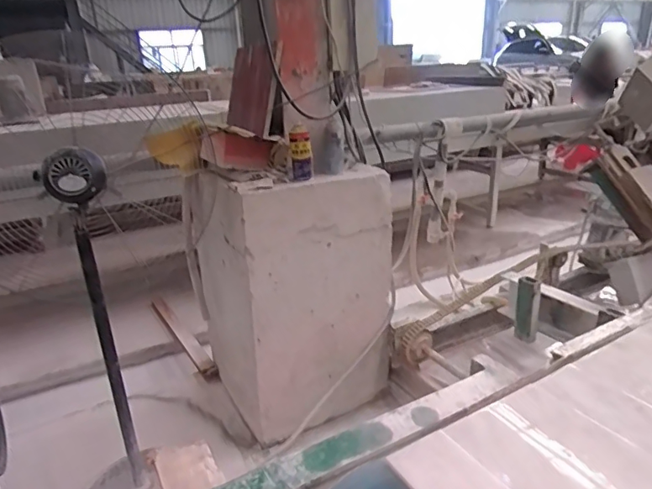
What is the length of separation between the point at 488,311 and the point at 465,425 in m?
1.575

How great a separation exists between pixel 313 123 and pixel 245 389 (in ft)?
3.358

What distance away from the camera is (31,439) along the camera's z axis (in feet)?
6.144

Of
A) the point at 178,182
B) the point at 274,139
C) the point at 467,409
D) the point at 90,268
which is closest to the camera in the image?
the point at 467,409

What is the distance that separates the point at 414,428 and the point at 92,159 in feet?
3.421

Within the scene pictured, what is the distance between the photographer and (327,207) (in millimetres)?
1522

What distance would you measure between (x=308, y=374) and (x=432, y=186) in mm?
1237

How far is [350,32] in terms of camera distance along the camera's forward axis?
156.5cm

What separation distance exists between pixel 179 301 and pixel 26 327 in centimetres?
76.8

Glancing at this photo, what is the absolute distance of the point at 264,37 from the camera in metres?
1.505

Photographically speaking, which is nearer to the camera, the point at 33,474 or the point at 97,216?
the point at 33,474

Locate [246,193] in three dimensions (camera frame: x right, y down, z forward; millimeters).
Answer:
(-239, -153, 1454)

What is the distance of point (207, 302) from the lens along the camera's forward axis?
1859 mm

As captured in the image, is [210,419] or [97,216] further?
[97,216]

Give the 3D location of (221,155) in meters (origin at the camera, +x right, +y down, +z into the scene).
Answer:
(-0.342, -0.290, 1.582)

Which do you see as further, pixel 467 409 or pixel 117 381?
pixel 117 381

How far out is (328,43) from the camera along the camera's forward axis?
151.8 centimetres

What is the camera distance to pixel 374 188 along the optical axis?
1.601 meters

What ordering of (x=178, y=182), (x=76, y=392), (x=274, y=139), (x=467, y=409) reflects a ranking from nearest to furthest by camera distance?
(x=467, y=409), (x=274, y=139), (x=76, y=392), (x=178, y=182)

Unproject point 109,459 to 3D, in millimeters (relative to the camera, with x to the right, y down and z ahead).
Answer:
(-862, 855, 1927)

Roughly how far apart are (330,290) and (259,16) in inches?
35.08

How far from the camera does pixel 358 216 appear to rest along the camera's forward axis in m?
1.602

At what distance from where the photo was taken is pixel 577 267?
2537mm
